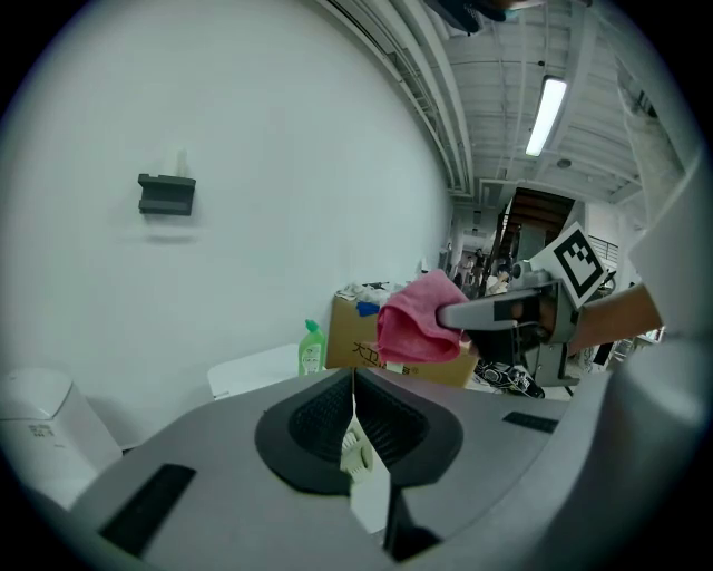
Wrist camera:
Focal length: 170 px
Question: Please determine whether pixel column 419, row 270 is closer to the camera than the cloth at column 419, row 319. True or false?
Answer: false

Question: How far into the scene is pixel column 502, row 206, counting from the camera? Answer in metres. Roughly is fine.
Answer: I'd say 2.86 m.

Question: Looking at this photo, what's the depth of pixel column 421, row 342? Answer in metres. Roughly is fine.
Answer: 0.18 m, roughly.

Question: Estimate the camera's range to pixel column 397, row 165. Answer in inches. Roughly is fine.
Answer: Estimated at 47 in.

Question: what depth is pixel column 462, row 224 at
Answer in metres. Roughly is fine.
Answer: Roughly 3.80 m.

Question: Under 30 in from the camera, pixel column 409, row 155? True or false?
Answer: false

